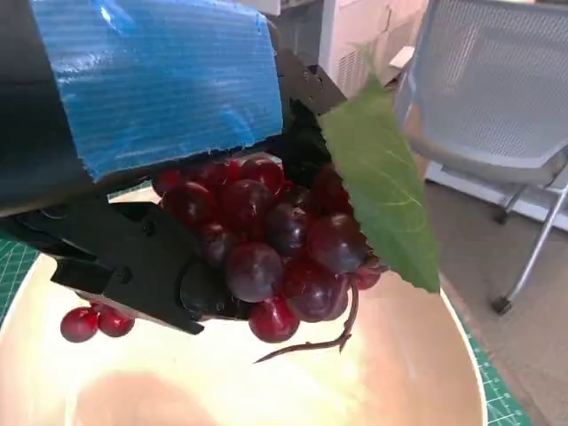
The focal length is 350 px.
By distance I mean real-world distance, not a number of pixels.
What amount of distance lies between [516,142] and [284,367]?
37.36 inches

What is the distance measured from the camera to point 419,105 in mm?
977

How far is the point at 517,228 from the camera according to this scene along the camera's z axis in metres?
1.52

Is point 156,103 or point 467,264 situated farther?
point 467,264

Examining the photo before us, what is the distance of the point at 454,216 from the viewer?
157.7 cm

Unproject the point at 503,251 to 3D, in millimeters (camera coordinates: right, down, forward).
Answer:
(906, 149, 1416)

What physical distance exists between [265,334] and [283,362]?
0.15m

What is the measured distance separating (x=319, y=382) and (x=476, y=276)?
130.3cm

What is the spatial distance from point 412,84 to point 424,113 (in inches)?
3.51

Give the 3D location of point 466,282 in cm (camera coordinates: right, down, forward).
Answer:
(68.3, 25.1, 128.7)

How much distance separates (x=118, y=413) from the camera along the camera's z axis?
200 mm

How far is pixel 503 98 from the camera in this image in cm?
85.4

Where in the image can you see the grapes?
(274, 245)

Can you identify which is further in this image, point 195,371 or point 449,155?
point 449,155

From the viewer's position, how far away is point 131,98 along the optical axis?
2.29 inches

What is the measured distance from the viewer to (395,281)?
238 millimetres

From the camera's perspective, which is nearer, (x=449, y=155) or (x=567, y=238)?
(x=449, y=155)

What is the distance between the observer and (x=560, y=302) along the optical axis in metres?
1.24
